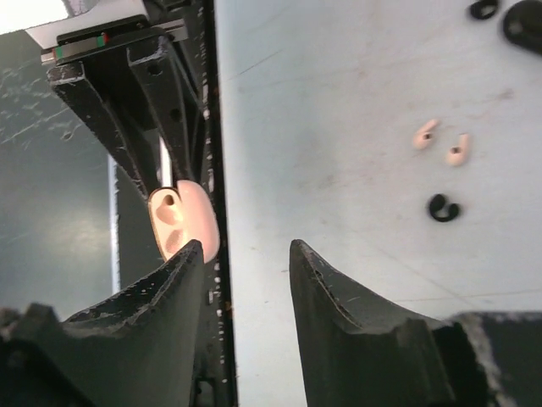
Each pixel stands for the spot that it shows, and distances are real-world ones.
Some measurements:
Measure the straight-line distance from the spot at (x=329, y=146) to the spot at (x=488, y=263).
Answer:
17.2cm
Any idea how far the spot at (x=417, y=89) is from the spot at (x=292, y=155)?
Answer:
13.1cm
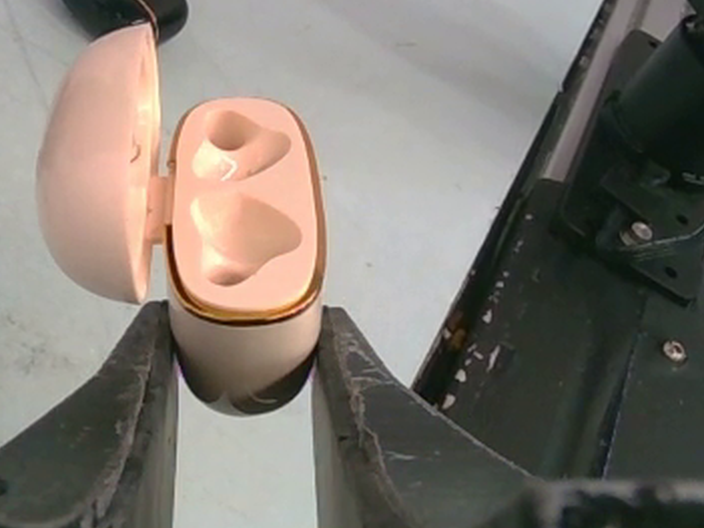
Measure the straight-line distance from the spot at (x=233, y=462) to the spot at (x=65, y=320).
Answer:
7.1cm
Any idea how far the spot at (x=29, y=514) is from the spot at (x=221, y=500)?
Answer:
20.4cm
